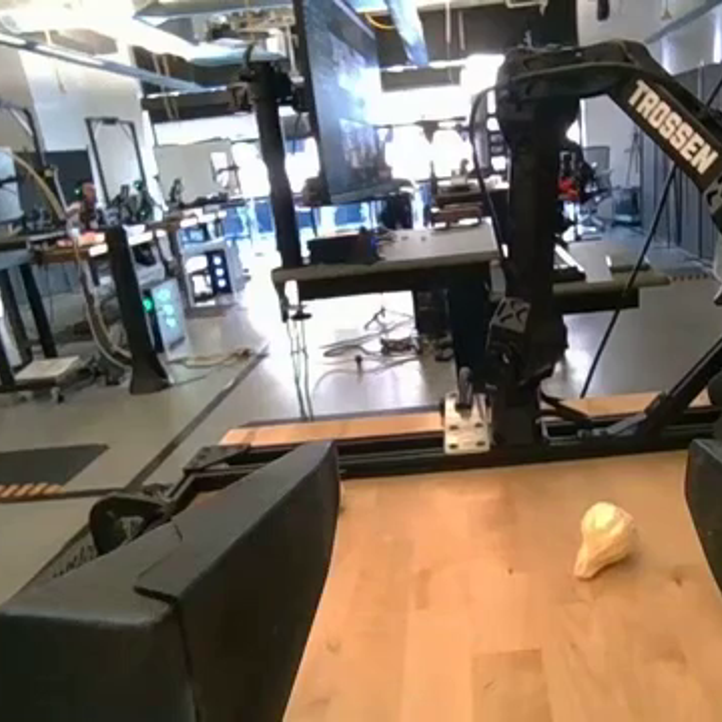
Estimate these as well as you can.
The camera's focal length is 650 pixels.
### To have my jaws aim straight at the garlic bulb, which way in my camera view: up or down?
down

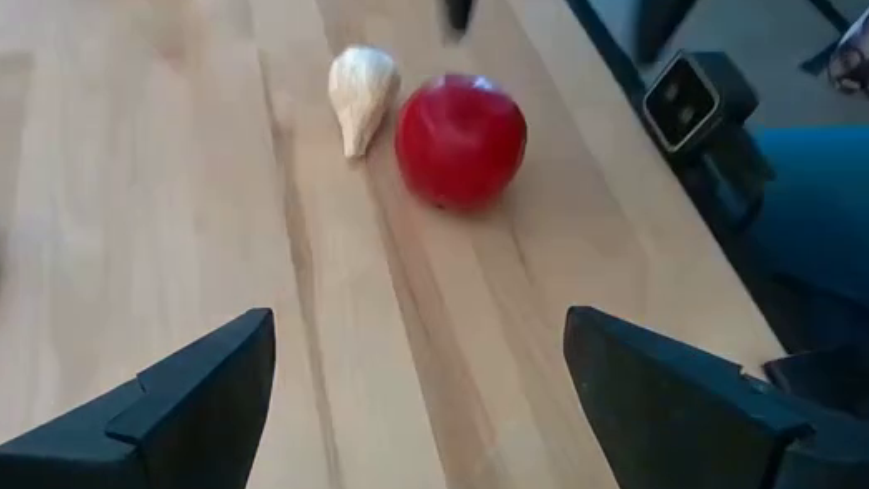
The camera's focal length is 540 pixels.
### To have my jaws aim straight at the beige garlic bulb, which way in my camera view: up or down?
up

